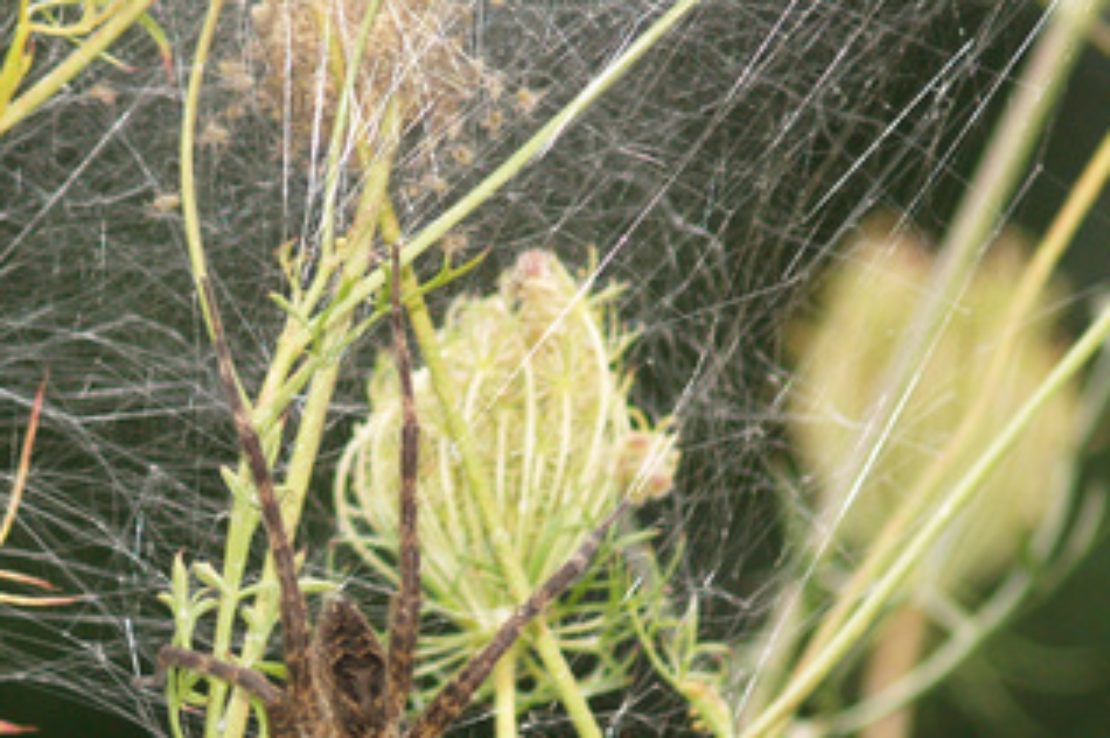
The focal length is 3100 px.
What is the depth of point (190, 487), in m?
0.291
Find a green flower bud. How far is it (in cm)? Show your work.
Location: (512, 449)
Edges: (428, 662), (590, 281)
Span in the image = √((590 - 428)² + (662 - 281)²) = 414 px
Physical span ≈ 3.5 cm
Distance = focal length · physical span / span in the image = 3100 · 3.5 / 414 = 26.2 cm
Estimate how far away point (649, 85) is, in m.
0.285
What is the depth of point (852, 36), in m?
0.283
